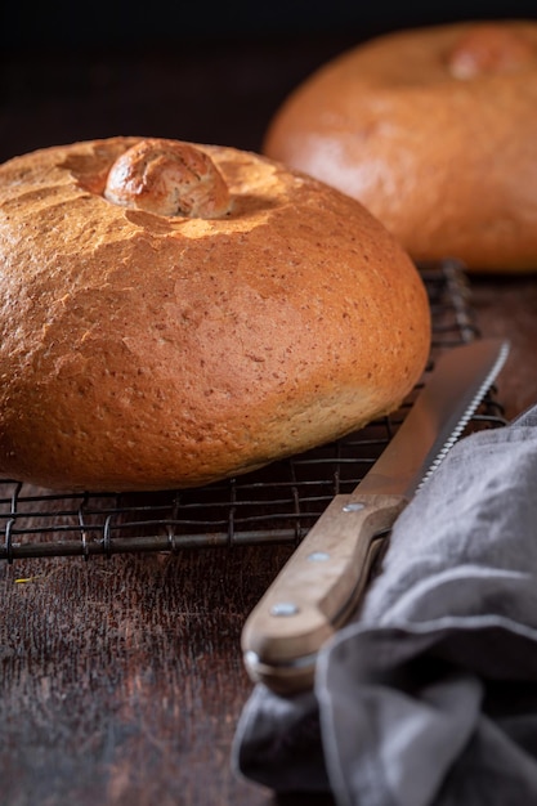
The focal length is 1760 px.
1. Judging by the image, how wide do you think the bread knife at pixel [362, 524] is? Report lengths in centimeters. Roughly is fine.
3 cm
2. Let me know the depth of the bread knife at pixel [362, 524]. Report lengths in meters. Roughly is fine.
0.90 m
